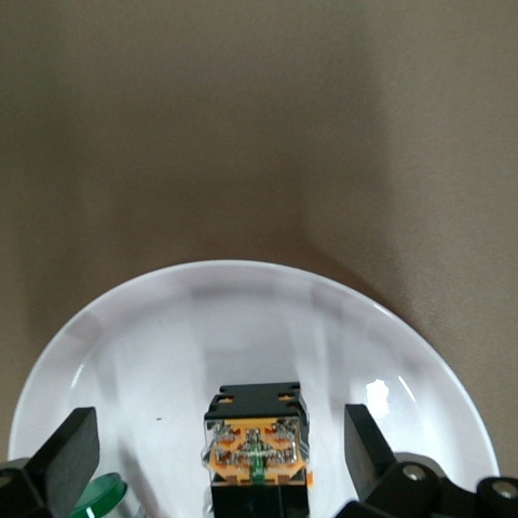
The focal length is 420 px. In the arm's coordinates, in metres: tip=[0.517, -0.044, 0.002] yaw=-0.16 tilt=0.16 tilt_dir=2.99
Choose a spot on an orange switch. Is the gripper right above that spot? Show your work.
Orange switch: pixel (257, 447)
Spot straight below the gripper: (221, 412)
Gap right in the picture ≈ 0.018 m
Gap up in the picture ≈ 0.003 m
Picture right, in the arm's axes = (cos(yaw), sin(yaw)) = (cos(-0.16), sin(-0.16)) = (0.987, -0.159)
Picture up, in the arm's axes = (-sin(yaw), cos(yaw)) = (0.159, 0.987)
Move = gap right × picture right + gap up × picture up = 0.018 × (0.987, -0.159) + 0.003 × (0.159, 0.987) = (0.018, 0.000) m
Goal = tip + move = (0.517, -0.044) + (0.018, 0.000) = (0.535, -0.044) m
Length of the move = √(0.018² + 0.000²) = 0.018 m
Lined up (within 0.02 m)? 0.018 < 0.02, so yes
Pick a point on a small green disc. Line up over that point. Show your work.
Small green disc: pixel (95, 495)
Spot straight below the gripper: (221, 412)
Gap right in the picture ≈ -0.045 m
Gap up in the picture ≈ -0.027 m
Picture right, in the arm's axes = (cos(yaw), sin(yaw)) = (cos(-0.16), sin(-0.16)) = (0.987, -0.159)
Picture up, in the arm's axes = (-sin(yaw), cos(yaw)) = (0.159, 0.987)
Move = gap right × picture right + gap up × picture up = -0.045 × (0.987, -0.159) + (-0.027) × (0.159, 0.987) = (-0.049, -0.019) m
Goal = tip + move = (0.517, -0.044) + (-0.049, -0.019) = (0.468, -0.063) m
Length of the move = √((-0.049)² + (-0.019)²) = 0.053 m
Lined up before moving (within 0.02 m)? 0.053 ≥ 0.02, so no
